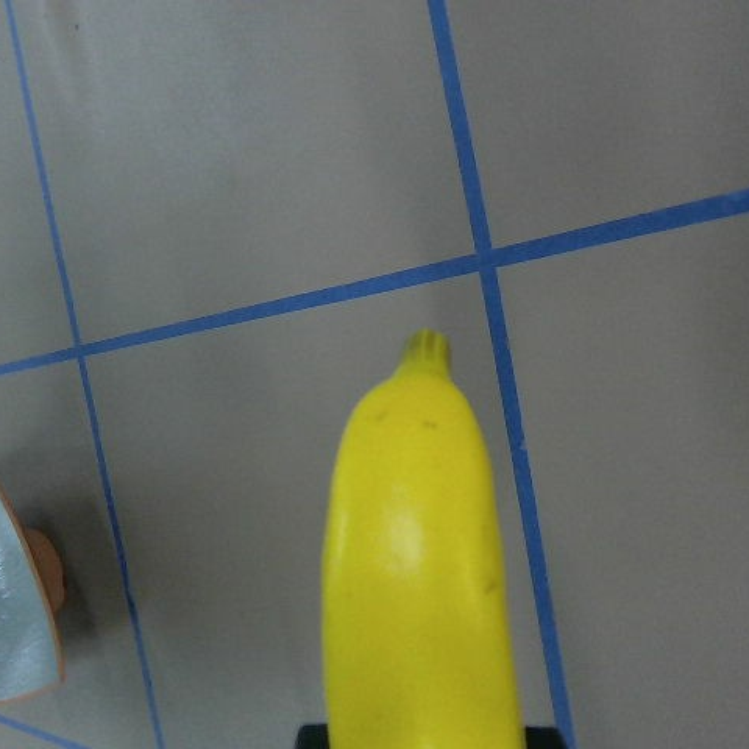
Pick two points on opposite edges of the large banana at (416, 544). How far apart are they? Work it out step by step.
True size ≈ 3.5 cm
Edge pixels: (323, 554), (500, 536)
Size in the image = sqrt((500 - 323)^2 + (554 - 536)^2) = 178 px
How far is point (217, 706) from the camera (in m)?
0.592
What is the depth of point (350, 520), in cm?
13.9
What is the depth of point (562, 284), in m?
0.368
